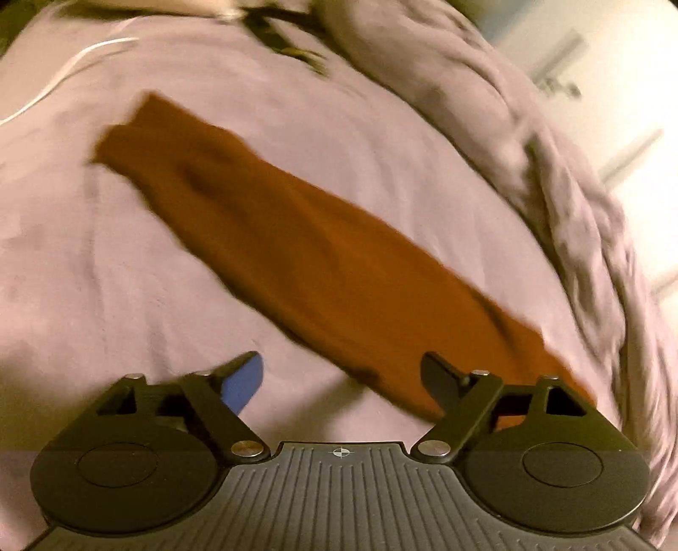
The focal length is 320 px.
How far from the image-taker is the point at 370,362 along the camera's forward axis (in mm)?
181

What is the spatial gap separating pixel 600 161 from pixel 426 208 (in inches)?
78.79

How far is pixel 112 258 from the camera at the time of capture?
132 mm

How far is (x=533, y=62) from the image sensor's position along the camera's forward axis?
58.74 inches

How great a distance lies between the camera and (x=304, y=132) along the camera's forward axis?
0.922ft

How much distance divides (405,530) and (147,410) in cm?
7.3

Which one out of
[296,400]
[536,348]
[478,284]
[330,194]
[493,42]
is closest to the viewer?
[296,400]

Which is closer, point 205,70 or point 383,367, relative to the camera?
point 383,367

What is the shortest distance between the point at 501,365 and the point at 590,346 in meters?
0.414

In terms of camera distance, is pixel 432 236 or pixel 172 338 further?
pixel 432 236

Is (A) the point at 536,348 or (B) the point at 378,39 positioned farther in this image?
(B) the point at 378,39

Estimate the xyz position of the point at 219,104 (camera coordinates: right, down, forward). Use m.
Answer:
(-0.105, -0.153, 0.233)

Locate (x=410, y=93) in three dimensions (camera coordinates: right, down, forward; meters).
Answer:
(0.129, -0.339, 0.500)

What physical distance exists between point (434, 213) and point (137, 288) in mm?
304

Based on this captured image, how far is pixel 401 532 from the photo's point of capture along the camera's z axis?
0.039m

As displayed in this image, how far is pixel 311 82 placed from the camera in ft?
1.152

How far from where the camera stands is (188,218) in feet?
0.535

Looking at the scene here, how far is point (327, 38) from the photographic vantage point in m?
0.502

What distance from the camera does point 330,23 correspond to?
474 millimetres

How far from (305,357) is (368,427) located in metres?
0.055

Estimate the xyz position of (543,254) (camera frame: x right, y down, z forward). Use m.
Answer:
(0.394, -0.049, 0.525)

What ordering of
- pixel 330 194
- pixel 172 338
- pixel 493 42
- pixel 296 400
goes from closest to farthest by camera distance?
pixel 172 338 → pixel 296 400 → pixel 330 194 → pixel 493 42

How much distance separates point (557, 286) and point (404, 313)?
45.7cm
